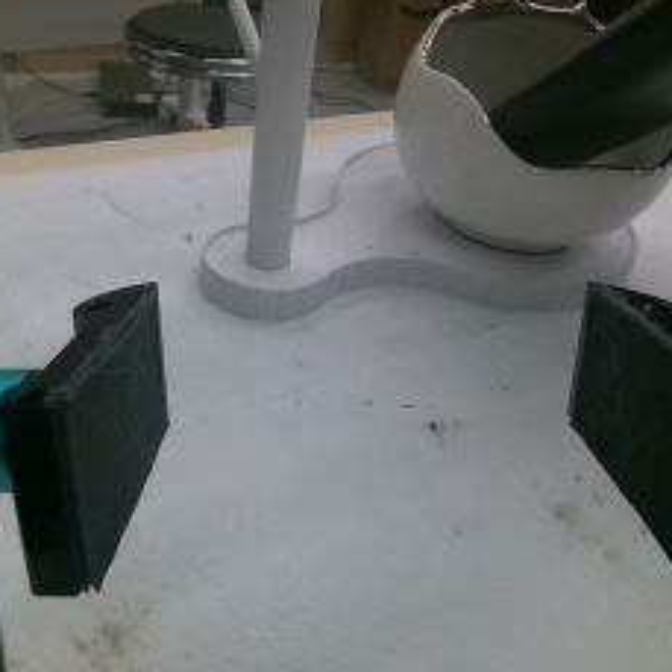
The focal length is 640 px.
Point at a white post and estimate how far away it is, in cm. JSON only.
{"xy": [297, 10], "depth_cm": 22.2}
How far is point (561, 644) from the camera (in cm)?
17.4
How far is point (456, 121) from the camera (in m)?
0.27
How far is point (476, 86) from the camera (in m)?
0.34
